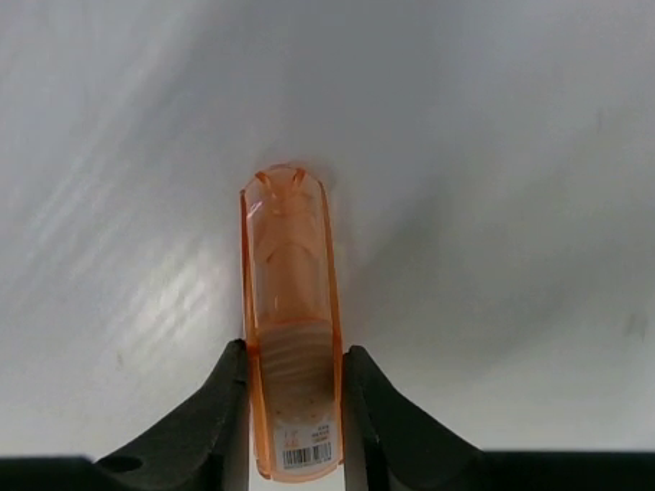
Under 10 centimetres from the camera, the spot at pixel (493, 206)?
Nope
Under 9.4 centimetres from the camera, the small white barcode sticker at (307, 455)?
Nope
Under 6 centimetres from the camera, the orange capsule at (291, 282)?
Nope
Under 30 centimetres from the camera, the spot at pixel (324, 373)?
Yep
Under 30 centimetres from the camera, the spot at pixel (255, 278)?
Yep
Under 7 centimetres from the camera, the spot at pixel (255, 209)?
Nope
